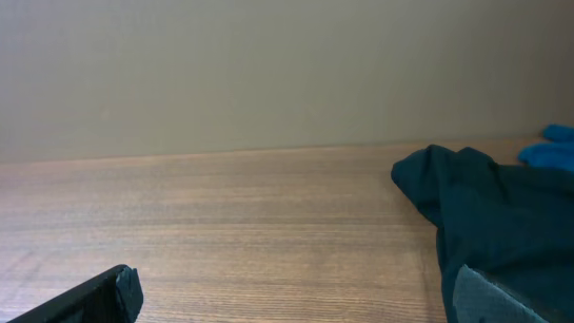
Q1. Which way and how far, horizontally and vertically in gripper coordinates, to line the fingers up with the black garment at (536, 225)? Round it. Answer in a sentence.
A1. The alignment correction needed for the black garment at (536, 225) in the tool frame is 0.24 m right and 0.13 m down.

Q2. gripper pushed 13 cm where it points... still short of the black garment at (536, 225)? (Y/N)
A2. Y

